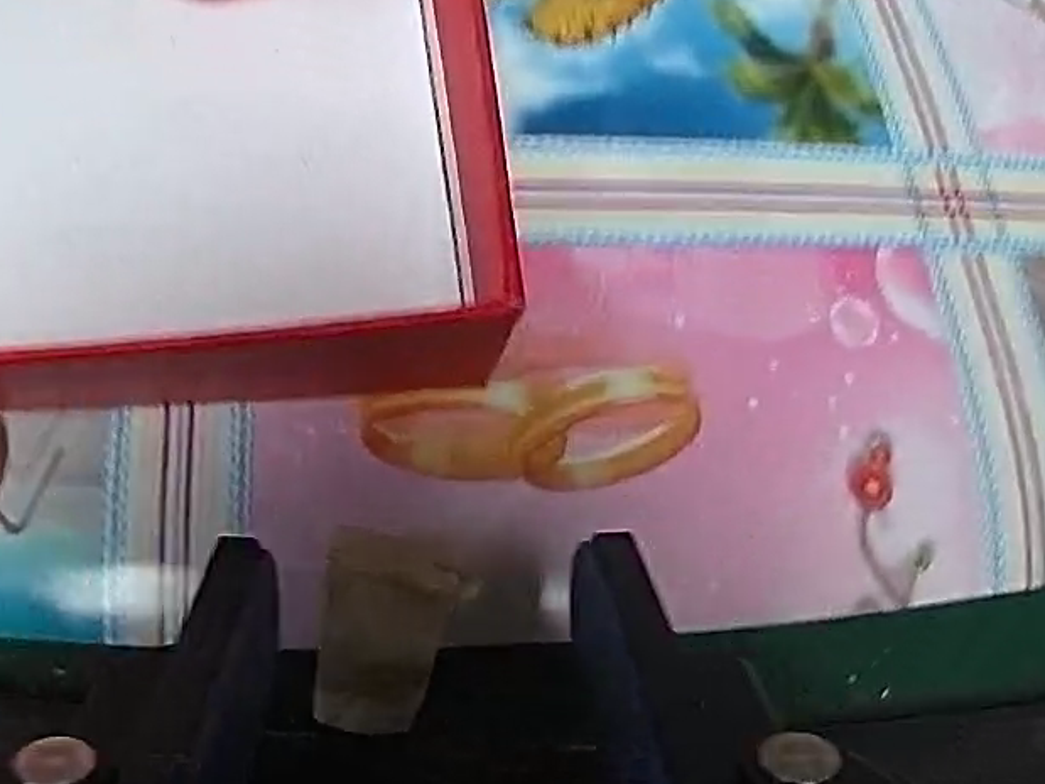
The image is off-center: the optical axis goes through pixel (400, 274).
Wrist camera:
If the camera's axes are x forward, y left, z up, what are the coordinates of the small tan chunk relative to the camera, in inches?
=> (6.0, 0.2, -2.1)
